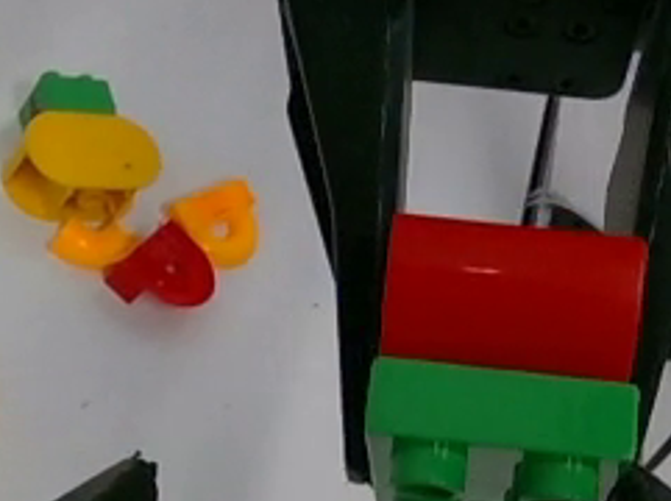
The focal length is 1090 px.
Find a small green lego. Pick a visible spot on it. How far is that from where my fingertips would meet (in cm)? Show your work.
Where the fingertips would meet: at (378, 484), depth ≈ 14.9 cm
Small green lego: at (491, 457), depth ≈ 12.9 cm
Forward = object depth - fingertip depth = 12.9 - 14.9 = -2.0 cm
Right of the fingertips ≈ 1.4 cm
Down from the fingertips ≈ -0.5 cm
Straight-line distance = √(forward² + right² + down²) = √((-2.0)² + 1.4² + (-0.5)²) = 2.5 cm
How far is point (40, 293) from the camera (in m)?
0.47
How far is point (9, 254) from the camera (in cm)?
46.8
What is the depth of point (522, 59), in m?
0.19
